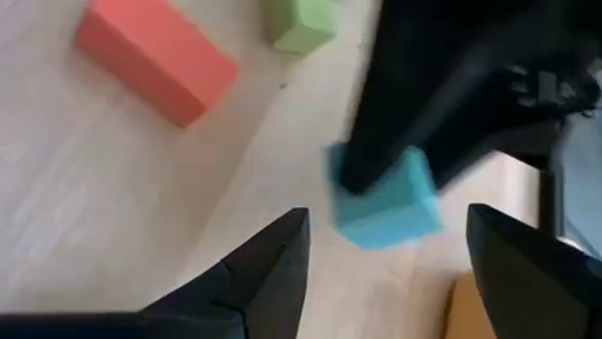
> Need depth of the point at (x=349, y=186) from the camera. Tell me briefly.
In camera coordinates, the point at (x=349, y=186) has a depth of 12.6 centimetres.
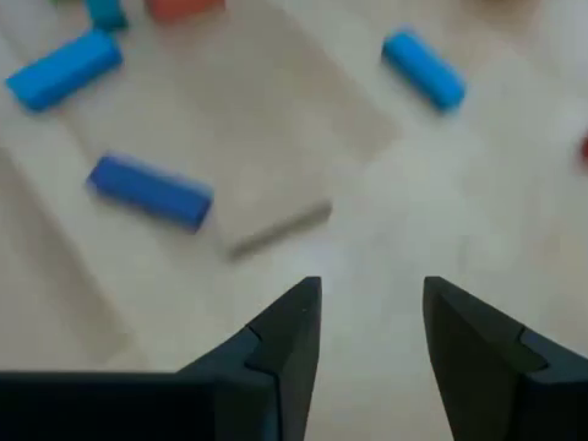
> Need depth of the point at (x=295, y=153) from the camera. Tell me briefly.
In camera coordinates, the point at (x=295, y=153) has a depth of 29.4 centimetres.
